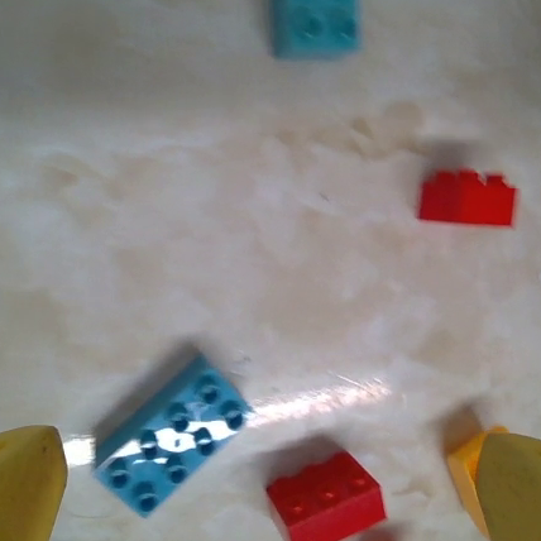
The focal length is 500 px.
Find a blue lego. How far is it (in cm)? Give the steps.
Location: (180, 427)
Edge pixels: (111, 491), (227, 382)
Apparent size = sqrt((227 - 111)**2 + (491 - 382)**2) = 159 px
Physical size ~ 6.2 cm
Depth = focal length * physical size / apparent size = 500 * 6.2 / 159 = 19.5 cm
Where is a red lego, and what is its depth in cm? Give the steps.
Location: (331, 502)
Edge pixels: (277, 525), (374, 479)
Apparent size = sqrt((374 - 277)**2 + (525 - 479)**2) = 107 px
Physical size ~ 4.9 cm
Depth = focal length * physical size / apparent size = 500 * 4.9 / 107 = 22.9 cm
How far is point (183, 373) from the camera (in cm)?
21.5
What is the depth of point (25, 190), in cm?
19.0
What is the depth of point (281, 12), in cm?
19.9
